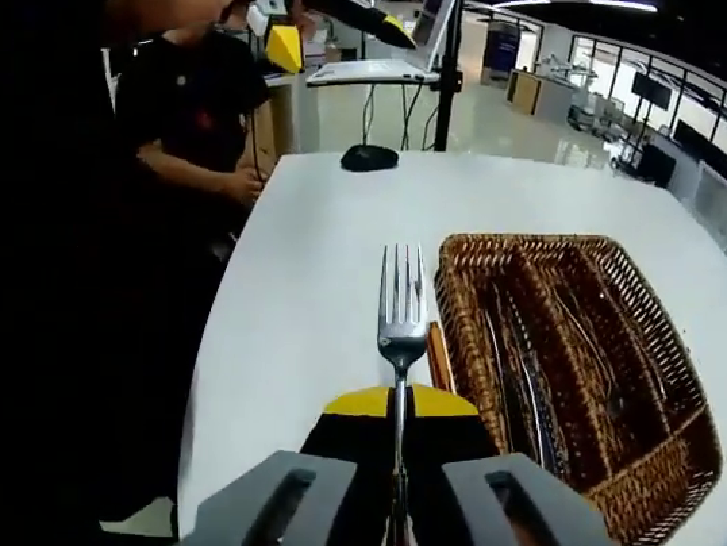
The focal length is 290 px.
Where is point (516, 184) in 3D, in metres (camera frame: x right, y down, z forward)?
(0.279, -0.162, 0.452)

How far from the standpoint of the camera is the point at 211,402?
0.681 ft

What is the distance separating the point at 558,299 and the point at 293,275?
0.297m

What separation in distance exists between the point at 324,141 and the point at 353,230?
259.1cm

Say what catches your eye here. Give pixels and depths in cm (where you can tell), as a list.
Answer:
- black mouse (370, 157): 46.7 cm
- silver metal fork (402, 310): 15.1 cm
- brown stick-like handle (435, 357): 23.5 cm
- brown woven wicker cutlery tray (685, 464)
- open laptop (438, 22): 40.3 cm

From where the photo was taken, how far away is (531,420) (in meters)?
0.183

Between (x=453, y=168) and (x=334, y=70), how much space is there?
14.05 inches

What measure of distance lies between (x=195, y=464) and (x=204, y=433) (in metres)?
0.032

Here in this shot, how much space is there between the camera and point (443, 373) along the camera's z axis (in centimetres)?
22.2

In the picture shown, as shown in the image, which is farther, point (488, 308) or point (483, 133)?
point (483, 133)

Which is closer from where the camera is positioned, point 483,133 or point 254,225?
point 254,225

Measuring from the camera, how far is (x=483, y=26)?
404.3 cm

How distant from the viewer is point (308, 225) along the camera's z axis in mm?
370

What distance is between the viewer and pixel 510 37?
12.965 feet

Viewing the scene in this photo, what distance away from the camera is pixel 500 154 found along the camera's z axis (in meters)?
2.523

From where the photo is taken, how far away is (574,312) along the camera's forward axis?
248 mm

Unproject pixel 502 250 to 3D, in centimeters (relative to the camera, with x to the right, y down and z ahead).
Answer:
(14.8, -2.3, 28.0)

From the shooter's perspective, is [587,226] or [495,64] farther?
[495,64]
